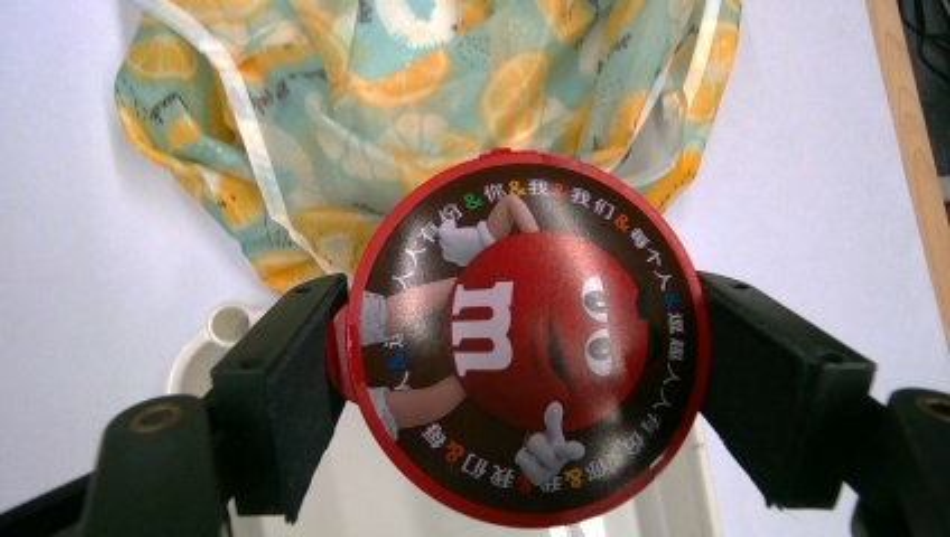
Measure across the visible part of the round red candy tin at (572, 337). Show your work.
True size ≈ 6.1 cm
Opposite edges: (348, 337), (704, 337)
Apparent size = 704 − 348 = 356 px
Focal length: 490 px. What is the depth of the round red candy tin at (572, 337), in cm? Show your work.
Distance = focal length × true size ÷ apparent size = 490 × 6.1 ÷ 356 = 8.4 cm
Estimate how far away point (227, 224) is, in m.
0.191
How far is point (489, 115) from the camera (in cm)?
23.0
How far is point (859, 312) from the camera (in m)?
0.301
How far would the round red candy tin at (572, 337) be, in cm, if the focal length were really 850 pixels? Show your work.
Distance = focal length × true size ÷ apparent size = 850 × 6.1 ÷ 356 = 14.6 cm
